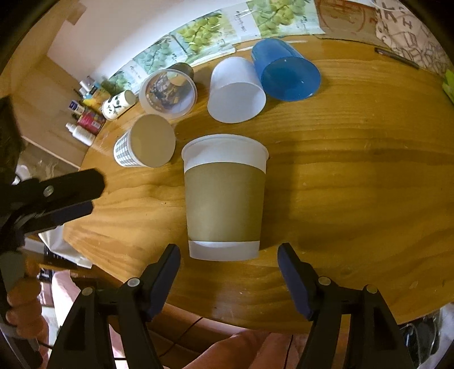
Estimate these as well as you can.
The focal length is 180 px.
| viewer distance to the brown-sleeved paper cup at (224, 167) | 4 inches |
| length (the brown-sleeved paper cup at (224, 167)) | 3 inches |
| the brown-sleeved paper cup at (224, 167) width (real) | 2 inches |
